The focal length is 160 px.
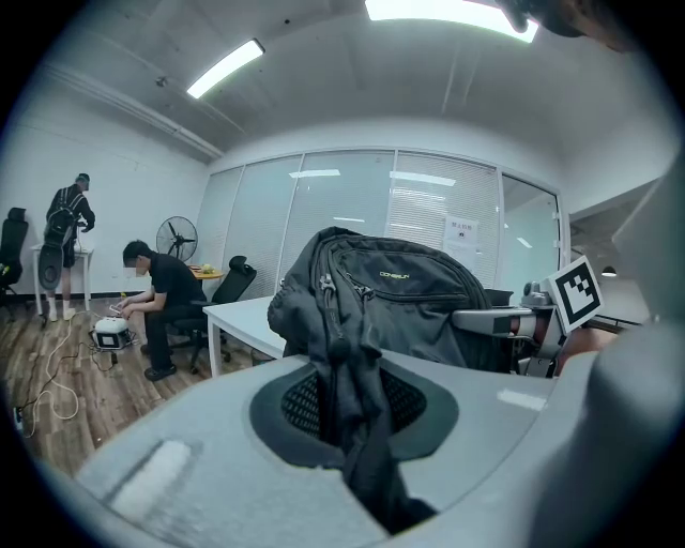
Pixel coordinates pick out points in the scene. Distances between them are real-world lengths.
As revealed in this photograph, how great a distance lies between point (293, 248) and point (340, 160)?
110.8cm

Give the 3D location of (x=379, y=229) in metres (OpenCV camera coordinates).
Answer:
(0.326, -0.390, 1.454)

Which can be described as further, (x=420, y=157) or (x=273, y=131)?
(x=273, y=131)

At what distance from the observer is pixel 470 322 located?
15.8 cm

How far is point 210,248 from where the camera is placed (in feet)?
6.845

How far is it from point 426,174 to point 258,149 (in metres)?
2.301

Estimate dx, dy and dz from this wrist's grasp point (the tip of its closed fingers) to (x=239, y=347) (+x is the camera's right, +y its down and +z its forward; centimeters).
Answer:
(-120.7, 81.4, 144.9)

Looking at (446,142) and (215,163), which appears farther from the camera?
(215,163)

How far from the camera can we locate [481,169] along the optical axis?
46.14 inches

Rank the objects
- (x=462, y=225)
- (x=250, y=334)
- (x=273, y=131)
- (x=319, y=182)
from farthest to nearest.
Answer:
(x=273, y=131), (x=319, y=182), (x=462, y=225), (x=250, y=334)

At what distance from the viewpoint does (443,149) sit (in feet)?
4.141

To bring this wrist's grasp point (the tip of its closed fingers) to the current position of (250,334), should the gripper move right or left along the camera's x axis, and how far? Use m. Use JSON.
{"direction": "left", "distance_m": 0.402}

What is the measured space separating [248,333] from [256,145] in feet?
8.867

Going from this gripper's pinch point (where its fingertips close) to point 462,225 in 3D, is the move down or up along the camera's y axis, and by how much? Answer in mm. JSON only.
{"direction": "up", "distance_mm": 471}

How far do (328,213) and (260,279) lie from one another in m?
1.101

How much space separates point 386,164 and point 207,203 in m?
2.892

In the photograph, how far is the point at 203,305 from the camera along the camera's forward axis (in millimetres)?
982

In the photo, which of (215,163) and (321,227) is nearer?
(321,227)

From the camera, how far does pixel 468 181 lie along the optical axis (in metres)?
1.217

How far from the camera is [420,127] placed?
1320 mm

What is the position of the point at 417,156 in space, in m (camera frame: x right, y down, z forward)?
(0.743, -1.161, 1.348)

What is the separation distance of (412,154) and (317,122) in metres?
1.311

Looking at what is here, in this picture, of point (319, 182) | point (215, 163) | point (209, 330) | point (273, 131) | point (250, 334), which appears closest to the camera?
point (250, 334)

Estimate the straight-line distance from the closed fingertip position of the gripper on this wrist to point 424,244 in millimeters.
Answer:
1446

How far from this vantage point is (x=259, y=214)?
183.0cm

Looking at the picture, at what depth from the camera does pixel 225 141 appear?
2115 mm

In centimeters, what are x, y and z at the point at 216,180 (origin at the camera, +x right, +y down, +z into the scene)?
(-219.6, -157.5, 213.7)
